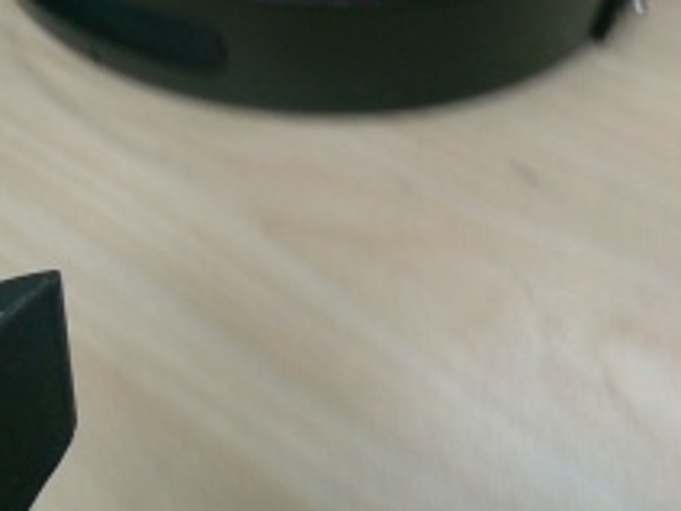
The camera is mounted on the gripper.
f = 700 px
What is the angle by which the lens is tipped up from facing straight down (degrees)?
36°
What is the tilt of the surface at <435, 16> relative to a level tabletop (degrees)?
90°
